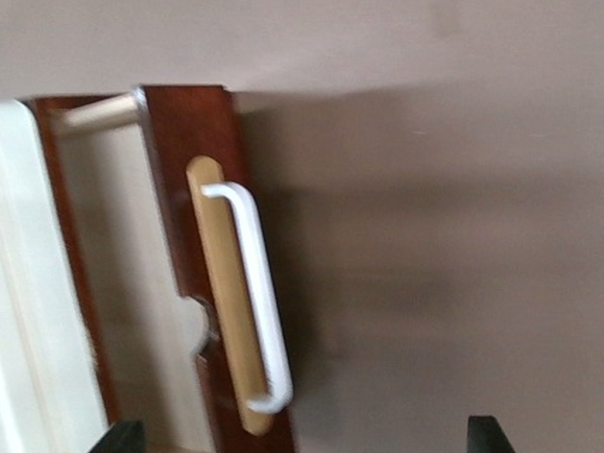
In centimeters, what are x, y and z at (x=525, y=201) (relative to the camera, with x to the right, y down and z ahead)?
(17.1, -1.9, 40.5)

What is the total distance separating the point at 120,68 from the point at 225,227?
333 mm

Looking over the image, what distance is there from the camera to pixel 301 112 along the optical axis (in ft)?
1.654

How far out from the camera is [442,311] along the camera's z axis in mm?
469

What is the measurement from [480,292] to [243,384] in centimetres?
20.4

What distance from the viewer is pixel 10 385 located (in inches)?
14.89

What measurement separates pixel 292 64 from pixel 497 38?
0.608 ft

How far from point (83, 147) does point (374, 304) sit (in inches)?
11.01

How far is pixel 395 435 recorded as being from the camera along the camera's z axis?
53.1 centimetres

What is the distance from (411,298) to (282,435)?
6.30 inches

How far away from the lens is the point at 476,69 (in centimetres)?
40.4

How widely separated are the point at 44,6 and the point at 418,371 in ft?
1.988

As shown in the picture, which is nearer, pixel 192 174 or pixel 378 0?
pixel 192 174

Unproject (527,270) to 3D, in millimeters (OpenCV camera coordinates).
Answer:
(177, 34, 418)

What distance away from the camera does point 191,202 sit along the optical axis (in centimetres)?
38.3

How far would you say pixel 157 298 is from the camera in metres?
0.457

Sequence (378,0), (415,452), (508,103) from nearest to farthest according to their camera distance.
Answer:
1. (508,103)
2. (378,0)
3. (415,452)

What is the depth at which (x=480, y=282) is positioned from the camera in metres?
0.443

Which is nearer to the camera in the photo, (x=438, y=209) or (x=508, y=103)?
(x=508, y=103)

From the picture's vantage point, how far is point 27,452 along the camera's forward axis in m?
0.386

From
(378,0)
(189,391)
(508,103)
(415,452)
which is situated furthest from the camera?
(415,452)

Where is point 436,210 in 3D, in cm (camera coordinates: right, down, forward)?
(11.3, -1.3, 45.0)

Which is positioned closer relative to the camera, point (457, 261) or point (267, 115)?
point (457, 261)
